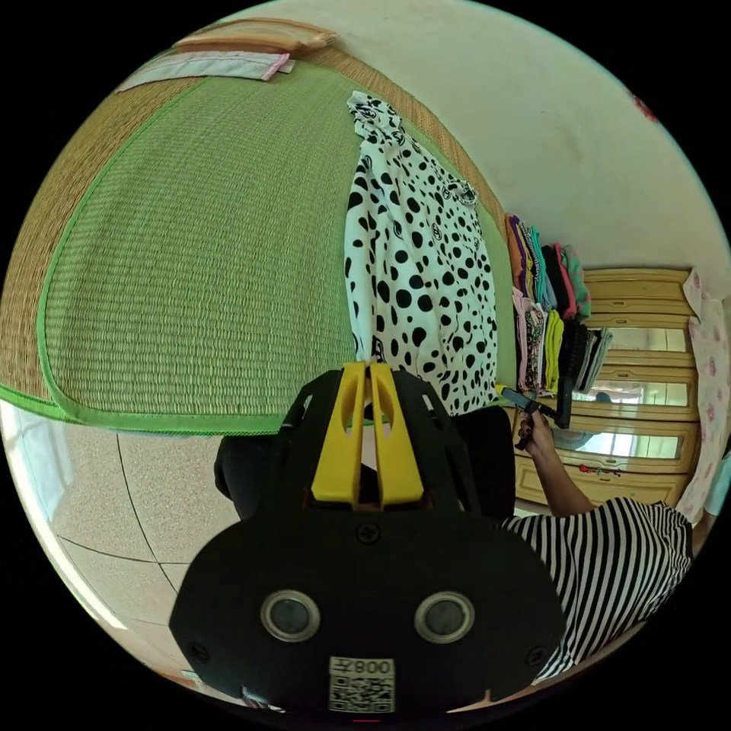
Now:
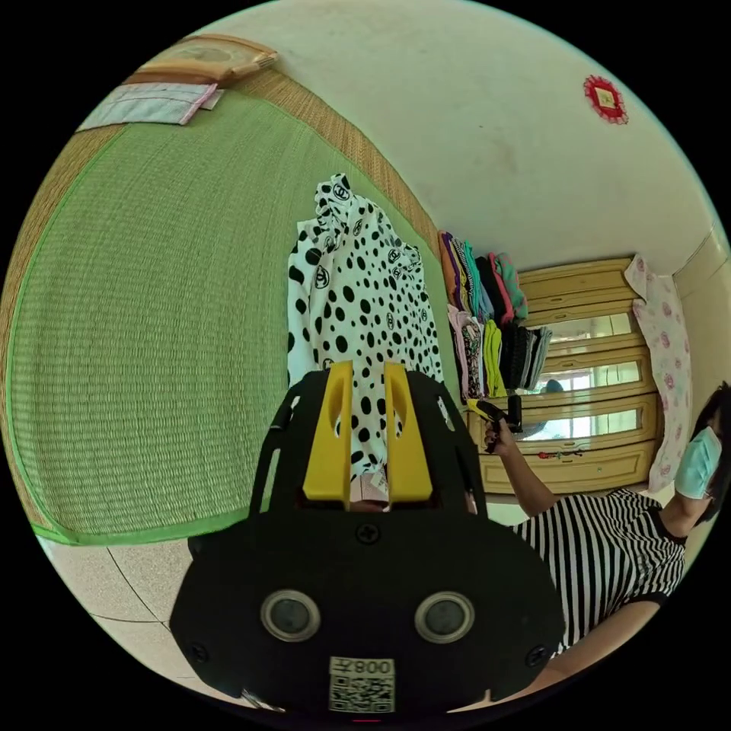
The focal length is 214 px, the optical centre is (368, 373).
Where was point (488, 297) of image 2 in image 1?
[552, 288]
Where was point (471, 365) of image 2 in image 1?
[531, 353]
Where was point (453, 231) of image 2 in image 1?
[520, 215]
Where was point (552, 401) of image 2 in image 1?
[600, 411]
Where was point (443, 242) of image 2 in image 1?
[510, 225]
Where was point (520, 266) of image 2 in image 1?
[587, 262]
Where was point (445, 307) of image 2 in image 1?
[510, 288]
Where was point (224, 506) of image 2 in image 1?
[274, 418]
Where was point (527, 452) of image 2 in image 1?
[569, 462]
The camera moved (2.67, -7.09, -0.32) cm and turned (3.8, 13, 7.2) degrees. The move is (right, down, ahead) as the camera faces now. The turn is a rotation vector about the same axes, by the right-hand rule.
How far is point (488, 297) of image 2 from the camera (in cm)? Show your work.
Match in image 1: (552, 288)
Lens distortion: too large to triangulate
Depth by eye ≈ 119.3 cm
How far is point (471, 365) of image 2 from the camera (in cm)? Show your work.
Match in image 1: (531, 353)
Lens distortion: too large to triangulate
Depth by eye ≈ 91.2 cm
